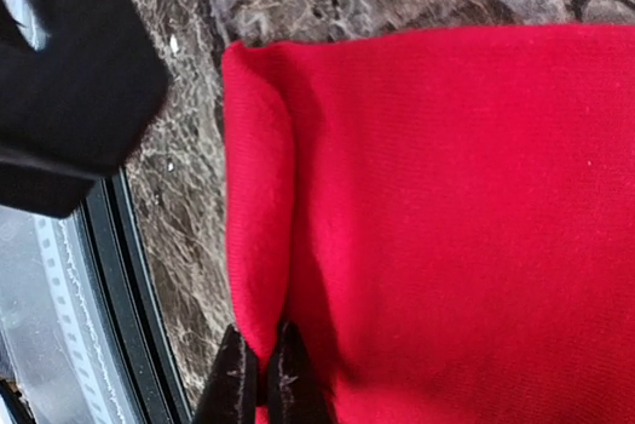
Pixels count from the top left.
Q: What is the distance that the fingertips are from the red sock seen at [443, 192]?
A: About 1.8 inches.
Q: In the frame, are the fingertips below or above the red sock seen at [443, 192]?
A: Below.
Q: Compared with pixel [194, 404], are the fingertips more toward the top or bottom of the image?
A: Top.
